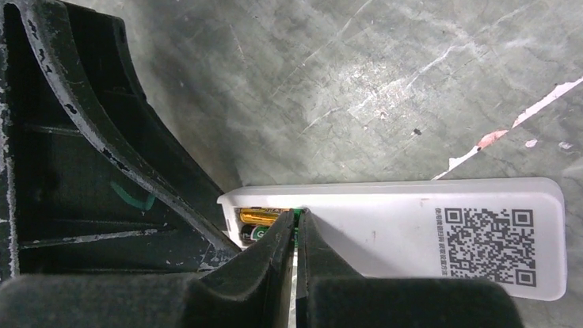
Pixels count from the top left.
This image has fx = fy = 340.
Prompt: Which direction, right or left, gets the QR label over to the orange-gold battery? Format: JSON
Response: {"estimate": "left"}

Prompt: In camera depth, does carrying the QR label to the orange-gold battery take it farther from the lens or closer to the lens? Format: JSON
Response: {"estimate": "farther"}

